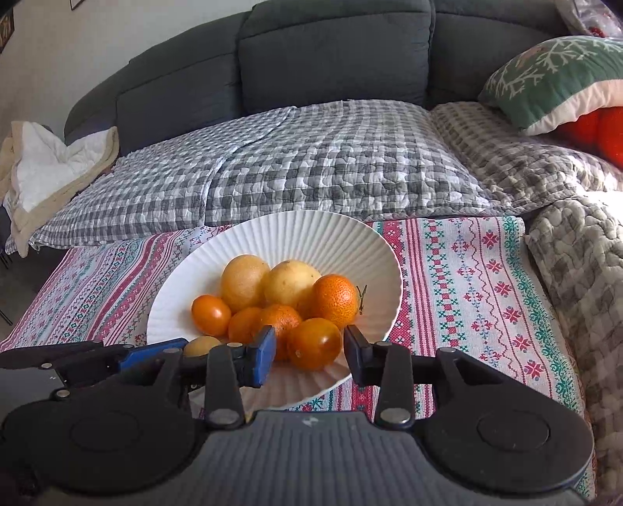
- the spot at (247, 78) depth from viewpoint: 0.746 m.
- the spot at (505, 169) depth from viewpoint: 0.281 m.
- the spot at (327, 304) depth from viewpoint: 0.181 m.
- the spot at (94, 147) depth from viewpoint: 0.881 m.
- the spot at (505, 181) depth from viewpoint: 0.270 m.
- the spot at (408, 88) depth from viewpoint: 0.620 m.
